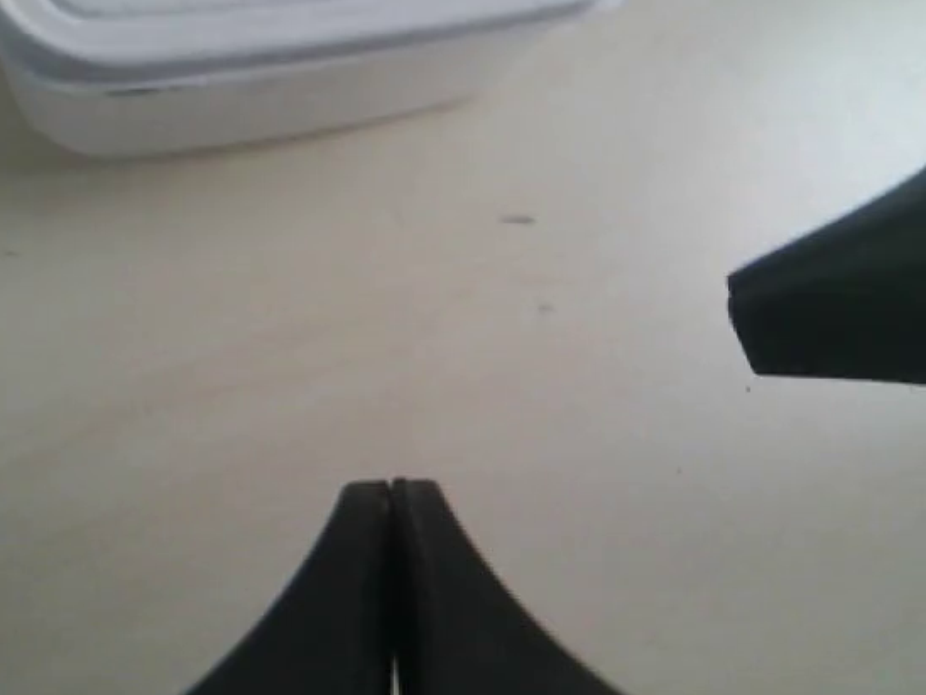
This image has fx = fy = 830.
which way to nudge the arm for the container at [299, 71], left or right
left
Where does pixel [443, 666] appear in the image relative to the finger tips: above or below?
Below
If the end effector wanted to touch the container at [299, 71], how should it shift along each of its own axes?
Left 2.3 centimeters, then up 5.6 centimeters, then forward 12.8 centimeters
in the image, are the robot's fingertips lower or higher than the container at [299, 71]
Lower
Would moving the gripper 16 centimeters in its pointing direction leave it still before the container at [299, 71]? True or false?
False
